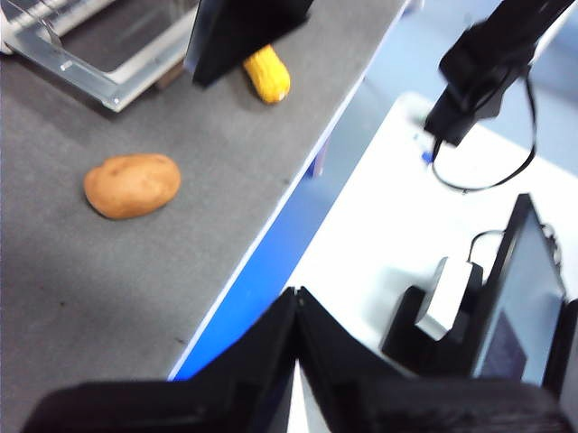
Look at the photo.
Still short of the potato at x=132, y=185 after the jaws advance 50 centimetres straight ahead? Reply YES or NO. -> NO
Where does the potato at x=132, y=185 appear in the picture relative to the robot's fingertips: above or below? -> The potato at x=132, y=185 appears above the robot's fingertips in the picture.
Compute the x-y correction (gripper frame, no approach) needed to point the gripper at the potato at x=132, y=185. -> Move the gripper 16.8 centimetres left and 4.6 centimetres down.
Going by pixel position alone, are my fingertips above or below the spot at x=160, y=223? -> In the picture, the fingertips are below the spot at x=160, y=223.
